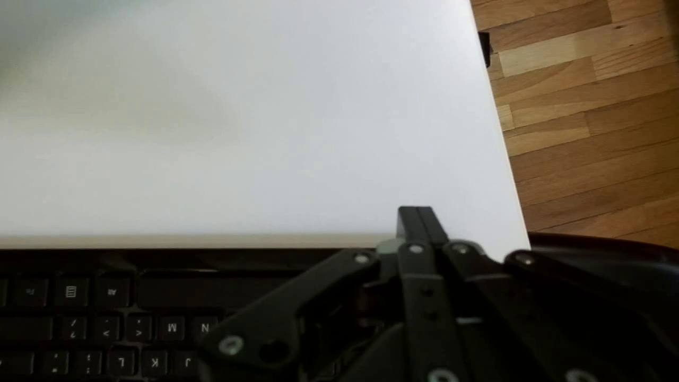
<question>From this vantage point, how far off is pixel (x=31, y=197)? [mm] Roughly is fine.</question>
<answer>Roughly 243 mm.</answer>
<question>Any idea how far pixel (x=466, y=179) is from pixel (x=410, y=87)? [mm] Roughly is fine.</question>
<answer>They're about 66 mm apart.</answer>
<question>What's the extra depth of pixel (x=594, y=39) beyond pixel (x=410, y=87)? [mm] Roughly is fine.</question>
<answer>Roughly 698 mm farther from the camera.</answer>
